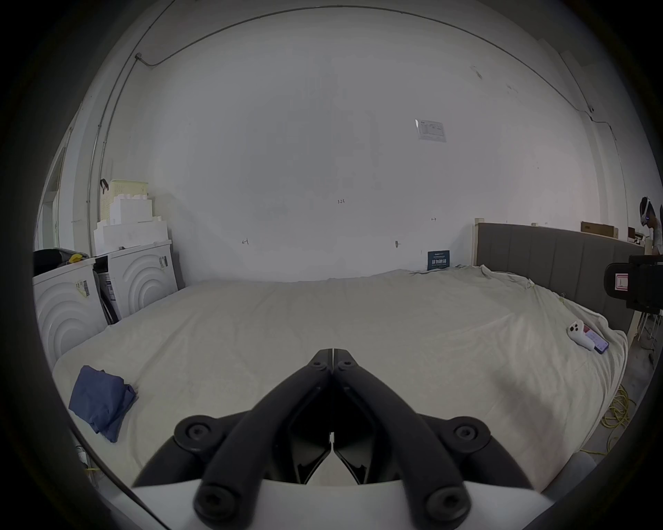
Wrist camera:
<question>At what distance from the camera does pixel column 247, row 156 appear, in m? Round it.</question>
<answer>1.07 metres.</answer>
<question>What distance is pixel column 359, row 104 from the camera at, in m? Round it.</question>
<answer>0.99 metres.</answer>
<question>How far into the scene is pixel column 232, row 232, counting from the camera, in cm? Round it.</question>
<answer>118 centimetres.</answer>
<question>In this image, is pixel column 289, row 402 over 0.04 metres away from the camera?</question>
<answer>Yes.</answer>
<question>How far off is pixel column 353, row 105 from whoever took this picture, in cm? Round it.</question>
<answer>99 centimetres.</answer>
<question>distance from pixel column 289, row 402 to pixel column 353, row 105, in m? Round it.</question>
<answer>1.45 metres.</answer>
